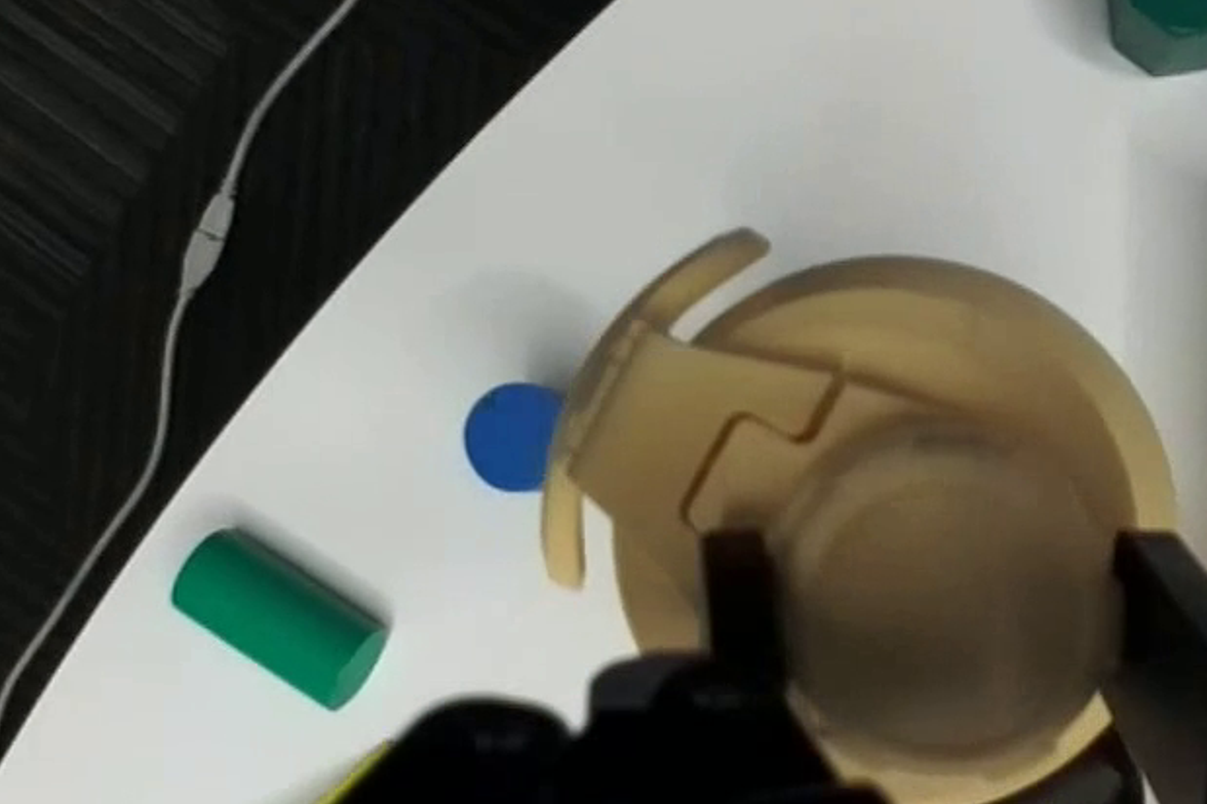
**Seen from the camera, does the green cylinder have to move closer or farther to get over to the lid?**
closer

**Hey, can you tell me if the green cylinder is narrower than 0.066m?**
yes

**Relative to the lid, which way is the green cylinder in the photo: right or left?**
left

